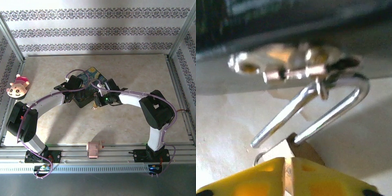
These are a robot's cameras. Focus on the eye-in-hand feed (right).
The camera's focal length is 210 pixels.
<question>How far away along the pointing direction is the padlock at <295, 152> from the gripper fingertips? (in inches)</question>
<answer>0.6 in</answer>
